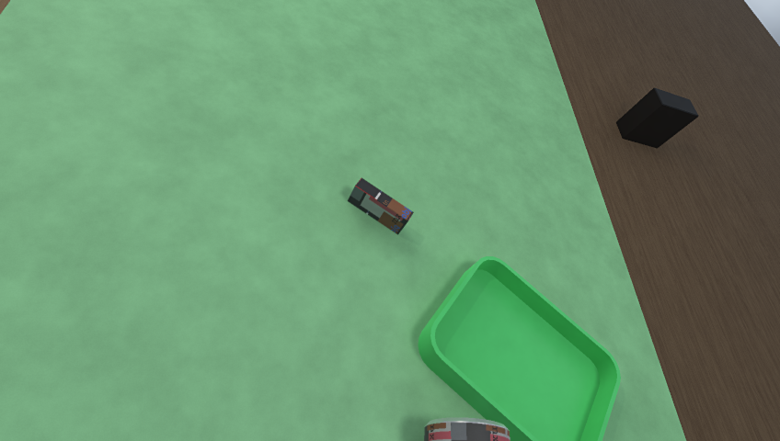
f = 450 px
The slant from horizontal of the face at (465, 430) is 29 deg.
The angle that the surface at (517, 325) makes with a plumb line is 90 deg.
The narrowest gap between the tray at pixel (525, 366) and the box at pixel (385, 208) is 10.2 cm.
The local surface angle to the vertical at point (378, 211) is 0 deg.
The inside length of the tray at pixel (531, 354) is 22.3 cm.
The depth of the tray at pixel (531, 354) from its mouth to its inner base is 3.0 cm.
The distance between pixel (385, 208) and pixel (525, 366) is 26.7 cm.
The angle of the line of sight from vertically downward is 38 deg.
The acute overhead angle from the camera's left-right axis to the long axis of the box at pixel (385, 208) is 27 deg.
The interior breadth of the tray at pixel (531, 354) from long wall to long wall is 16.3 cm.
